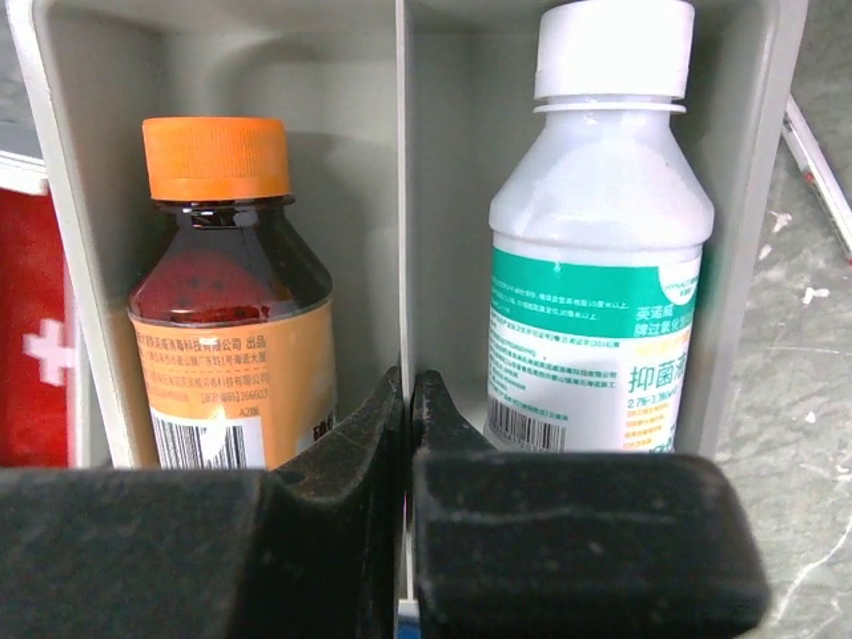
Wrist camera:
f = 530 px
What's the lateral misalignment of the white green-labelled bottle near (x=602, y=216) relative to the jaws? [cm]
right 3 centimetres
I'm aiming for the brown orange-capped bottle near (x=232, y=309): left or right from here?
left
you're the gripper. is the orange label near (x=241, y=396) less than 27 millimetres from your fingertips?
no
